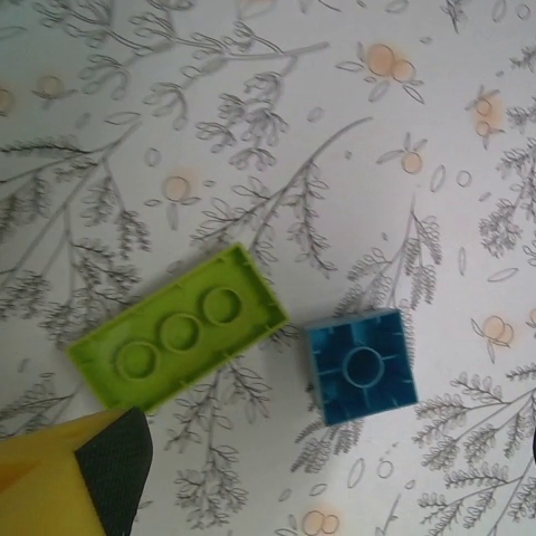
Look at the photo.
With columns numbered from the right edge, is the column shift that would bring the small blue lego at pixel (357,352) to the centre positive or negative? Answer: Positive
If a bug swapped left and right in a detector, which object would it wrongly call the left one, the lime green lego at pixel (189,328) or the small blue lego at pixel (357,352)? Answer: The small blue lego
